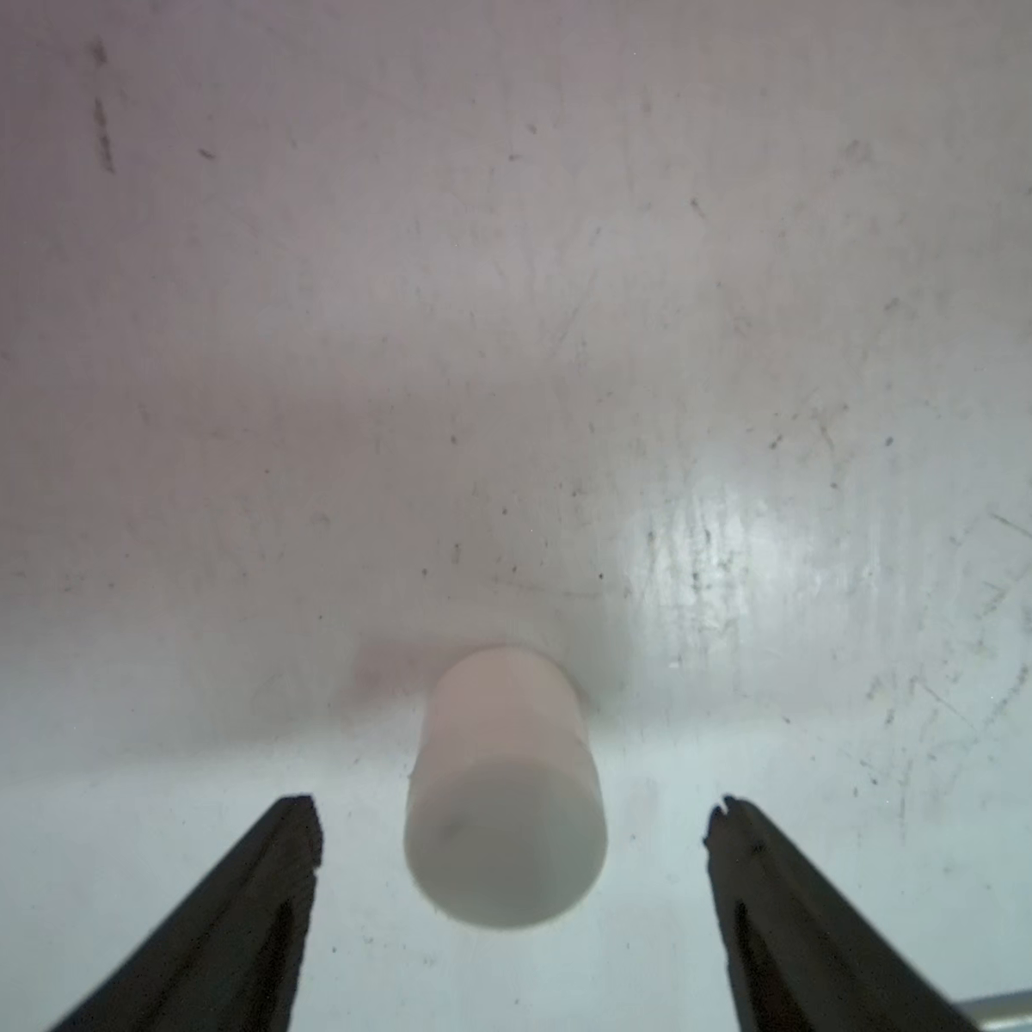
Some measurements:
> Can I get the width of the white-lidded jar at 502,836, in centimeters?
3.2 cm.
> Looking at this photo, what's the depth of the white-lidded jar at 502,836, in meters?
0.094 m.
